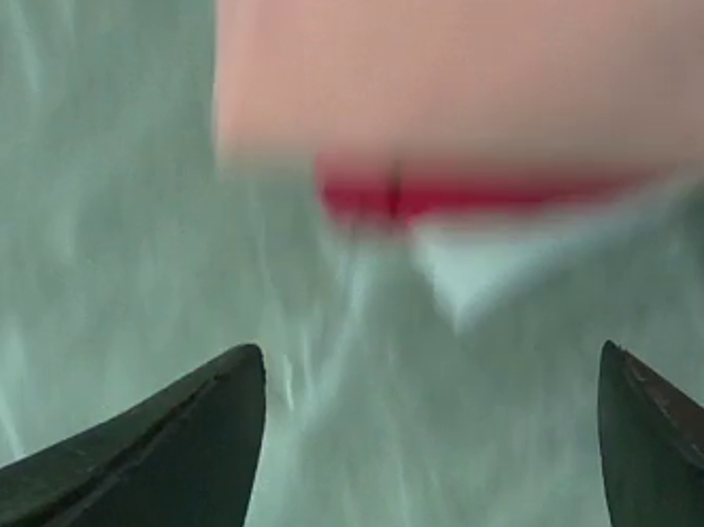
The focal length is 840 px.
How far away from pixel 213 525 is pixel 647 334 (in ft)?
0.613

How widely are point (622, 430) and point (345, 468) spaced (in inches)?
6.32

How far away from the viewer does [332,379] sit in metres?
0.276

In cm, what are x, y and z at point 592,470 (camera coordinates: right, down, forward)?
(7.9, 6.8, 26.7)

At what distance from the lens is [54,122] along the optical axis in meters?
0.290

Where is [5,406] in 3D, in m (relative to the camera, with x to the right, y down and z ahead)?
(-0.111, 0.047, 0.285)

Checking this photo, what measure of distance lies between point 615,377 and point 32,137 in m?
0.225

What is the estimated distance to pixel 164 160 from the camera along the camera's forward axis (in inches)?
11.25

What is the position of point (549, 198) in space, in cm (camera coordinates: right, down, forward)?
(6.0, -2.0, 24.9)

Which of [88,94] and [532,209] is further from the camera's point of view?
[88,94]

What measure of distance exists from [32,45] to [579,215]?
190 millimetres

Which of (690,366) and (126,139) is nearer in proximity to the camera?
(690,366)

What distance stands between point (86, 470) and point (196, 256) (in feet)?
0.627

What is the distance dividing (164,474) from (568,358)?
19.0cm

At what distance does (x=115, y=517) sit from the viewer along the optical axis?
91 mm

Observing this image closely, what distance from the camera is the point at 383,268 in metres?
0.277

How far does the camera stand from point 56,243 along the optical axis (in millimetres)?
287

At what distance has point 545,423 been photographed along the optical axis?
0.269m

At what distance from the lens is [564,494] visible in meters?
0.267

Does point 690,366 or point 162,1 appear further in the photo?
point 162,1

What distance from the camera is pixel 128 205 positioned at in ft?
0.938
